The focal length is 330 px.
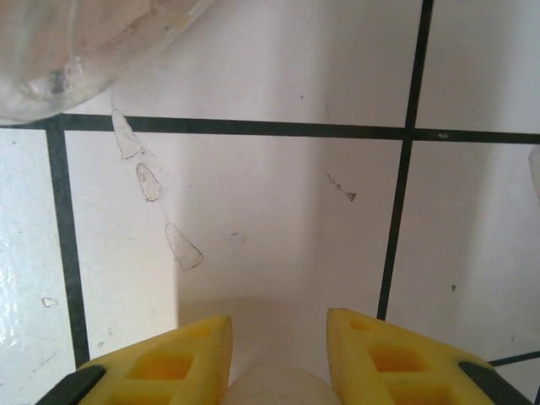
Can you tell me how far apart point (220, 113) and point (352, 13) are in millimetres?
46

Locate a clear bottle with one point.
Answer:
(76, 42)

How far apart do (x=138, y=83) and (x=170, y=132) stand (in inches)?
0.54

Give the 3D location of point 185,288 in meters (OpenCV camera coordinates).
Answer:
(-0.025, 0.025, 0.100)

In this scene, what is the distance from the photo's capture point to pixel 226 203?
9.6 centimetres

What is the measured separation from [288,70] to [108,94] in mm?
47

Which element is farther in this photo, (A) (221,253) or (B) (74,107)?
(A) (221,253)

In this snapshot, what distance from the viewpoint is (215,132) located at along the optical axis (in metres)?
0.090

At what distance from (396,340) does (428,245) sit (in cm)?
6.0

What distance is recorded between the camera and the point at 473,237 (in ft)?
0.413

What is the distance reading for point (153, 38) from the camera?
0.263 ft

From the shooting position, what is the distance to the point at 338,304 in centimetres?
11.7

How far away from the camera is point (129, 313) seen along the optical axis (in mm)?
97

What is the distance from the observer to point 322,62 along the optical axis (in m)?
0.093

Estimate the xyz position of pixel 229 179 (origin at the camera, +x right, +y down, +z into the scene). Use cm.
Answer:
(-1.1, -0.8, 9.5)

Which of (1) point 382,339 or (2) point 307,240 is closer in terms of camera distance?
(1) point 382,339

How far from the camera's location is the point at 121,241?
91mm

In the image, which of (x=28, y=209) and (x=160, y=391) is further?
(x=28, y=209)
